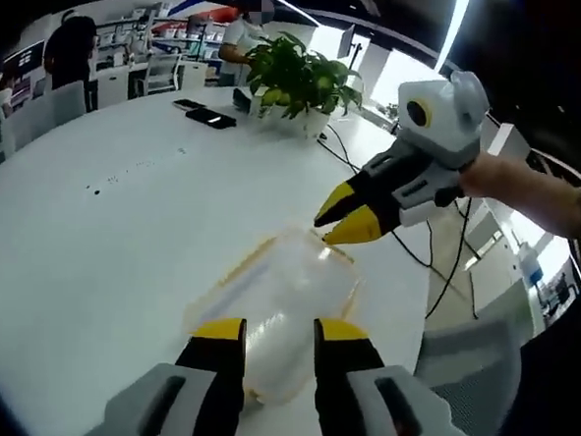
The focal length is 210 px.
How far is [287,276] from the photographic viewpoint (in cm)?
27.3

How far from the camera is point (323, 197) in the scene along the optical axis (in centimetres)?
44.0

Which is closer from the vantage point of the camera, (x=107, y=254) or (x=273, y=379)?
(x=273, y=379)

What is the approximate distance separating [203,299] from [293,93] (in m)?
0.549

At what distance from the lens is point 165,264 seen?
0.221 meters

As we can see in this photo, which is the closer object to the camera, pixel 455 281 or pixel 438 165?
pixel 438 165

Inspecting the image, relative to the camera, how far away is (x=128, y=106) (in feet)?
1.710

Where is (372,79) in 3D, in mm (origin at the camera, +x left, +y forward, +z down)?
(-2072, 4061, -3478)

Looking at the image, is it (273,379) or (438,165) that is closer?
(438,165)

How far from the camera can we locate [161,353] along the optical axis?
0.486ft

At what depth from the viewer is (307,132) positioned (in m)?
0.622

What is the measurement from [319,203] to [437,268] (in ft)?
7.246

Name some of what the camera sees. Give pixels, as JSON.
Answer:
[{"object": "clear rectangular plastic food container", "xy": [280, 299]}, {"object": "white round table", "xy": [98, 236]}]

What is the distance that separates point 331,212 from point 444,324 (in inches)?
80.03

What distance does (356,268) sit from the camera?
1.064 ft

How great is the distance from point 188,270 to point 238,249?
0.248ft

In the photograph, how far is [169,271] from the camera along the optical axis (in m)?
0.217

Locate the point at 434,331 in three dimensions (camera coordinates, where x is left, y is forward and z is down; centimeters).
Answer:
(-25.0, 25.4, 19.2)
